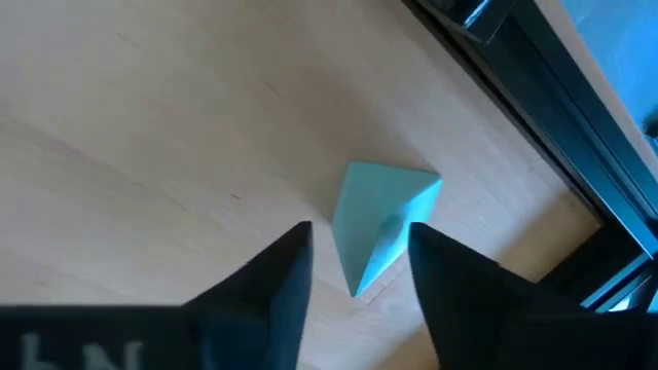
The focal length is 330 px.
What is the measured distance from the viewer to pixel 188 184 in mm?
122

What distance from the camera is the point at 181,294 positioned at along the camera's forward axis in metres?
0.14

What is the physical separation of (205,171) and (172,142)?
0.048ft

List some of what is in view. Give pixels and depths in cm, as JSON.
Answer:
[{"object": "teal block", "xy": [382, 222], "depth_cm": 11.8}]

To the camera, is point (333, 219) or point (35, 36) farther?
point (333, 219)

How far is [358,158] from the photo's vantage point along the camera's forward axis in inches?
5.22

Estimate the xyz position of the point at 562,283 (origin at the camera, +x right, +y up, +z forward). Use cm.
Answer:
(11.7, -4.9, 16.5)

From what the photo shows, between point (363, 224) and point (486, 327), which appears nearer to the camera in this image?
point (486, 327)

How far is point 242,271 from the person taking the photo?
0.07 metres

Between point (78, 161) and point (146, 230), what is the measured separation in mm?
33

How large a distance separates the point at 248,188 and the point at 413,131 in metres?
0.07

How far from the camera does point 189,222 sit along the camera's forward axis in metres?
0.13

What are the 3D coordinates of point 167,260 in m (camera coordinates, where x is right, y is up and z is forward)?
(-0.065, -0.030, 0.133)

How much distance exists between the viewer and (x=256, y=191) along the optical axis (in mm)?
129

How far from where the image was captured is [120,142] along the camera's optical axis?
111mm

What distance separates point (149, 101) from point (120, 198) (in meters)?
0.04

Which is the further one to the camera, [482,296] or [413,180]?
[413,180]

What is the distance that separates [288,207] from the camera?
0.14 meters
